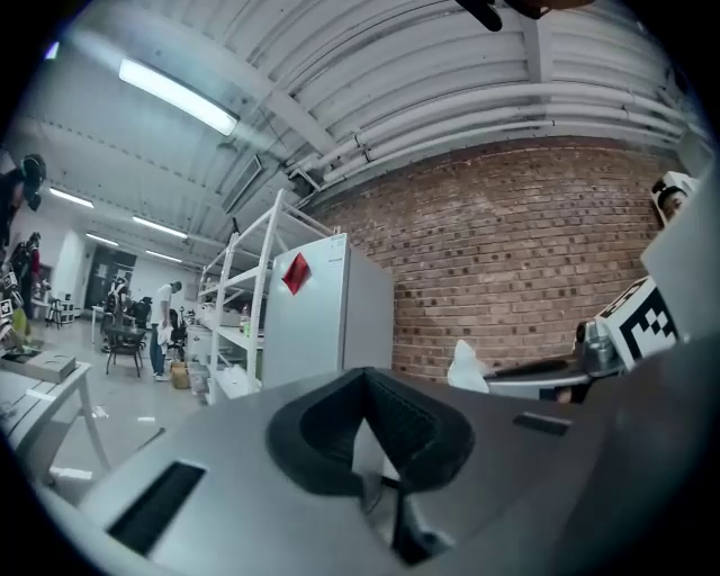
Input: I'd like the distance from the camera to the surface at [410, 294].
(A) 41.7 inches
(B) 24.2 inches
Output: A
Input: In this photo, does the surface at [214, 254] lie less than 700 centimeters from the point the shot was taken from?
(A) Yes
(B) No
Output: A
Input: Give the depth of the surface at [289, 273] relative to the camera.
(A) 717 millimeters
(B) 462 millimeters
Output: A
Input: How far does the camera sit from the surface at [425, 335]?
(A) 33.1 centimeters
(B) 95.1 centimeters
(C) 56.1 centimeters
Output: B
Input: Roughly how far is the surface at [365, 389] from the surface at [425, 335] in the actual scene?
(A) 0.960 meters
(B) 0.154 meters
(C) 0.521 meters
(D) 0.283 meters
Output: A
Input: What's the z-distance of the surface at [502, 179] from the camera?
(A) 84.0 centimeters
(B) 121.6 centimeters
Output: A
